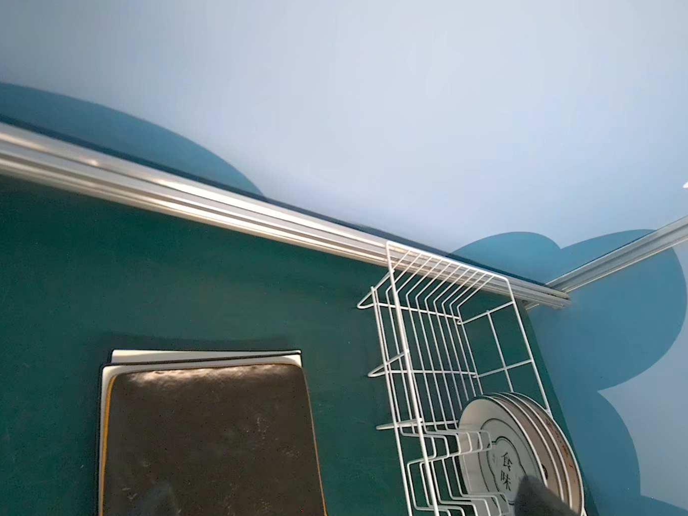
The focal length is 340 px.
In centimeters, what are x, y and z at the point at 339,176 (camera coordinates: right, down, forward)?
(-0.6, -9.7, 46.5)

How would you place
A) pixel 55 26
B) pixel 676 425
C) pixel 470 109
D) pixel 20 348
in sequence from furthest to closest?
1. pixel 676 425
2. pixel 470 109
3. pixel 20 348
4. pixel 55 26

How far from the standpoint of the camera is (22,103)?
0.320 metres

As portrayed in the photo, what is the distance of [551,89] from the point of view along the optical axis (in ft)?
1.324

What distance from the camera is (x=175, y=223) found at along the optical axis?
0.452 m

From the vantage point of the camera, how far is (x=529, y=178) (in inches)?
20.96

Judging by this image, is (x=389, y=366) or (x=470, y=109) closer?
(x=470, y=109)

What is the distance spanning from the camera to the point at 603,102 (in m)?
0.430

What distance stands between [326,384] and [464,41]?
0.402 m

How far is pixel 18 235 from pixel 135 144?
0.472 ft

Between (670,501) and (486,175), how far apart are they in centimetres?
76.7

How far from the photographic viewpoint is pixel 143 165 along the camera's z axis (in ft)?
1.232

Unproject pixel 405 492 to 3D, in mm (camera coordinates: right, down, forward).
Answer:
(89, 317, 452)

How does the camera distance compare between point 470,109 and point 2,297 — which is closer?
point 2,297

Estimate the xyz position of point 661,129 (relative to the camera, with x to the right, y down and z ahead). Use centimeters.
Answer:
(43.6, -16.2, 48.8)

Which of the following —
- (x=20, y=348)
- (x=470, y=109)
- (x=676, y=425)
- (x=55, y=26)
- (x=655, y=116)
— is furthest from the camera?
(x=676, y=425)

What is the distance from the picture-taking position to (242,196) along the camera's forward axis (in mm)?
434

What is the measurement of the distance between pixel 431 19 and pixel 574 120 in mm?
251

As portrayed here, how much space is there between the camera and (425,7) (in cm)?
31.4

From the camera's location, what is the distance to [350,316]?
0.543 metres

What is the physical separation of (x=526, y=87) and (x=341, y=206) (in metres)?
0.259

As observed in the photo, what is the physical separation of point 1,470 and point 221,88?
1.183 ft
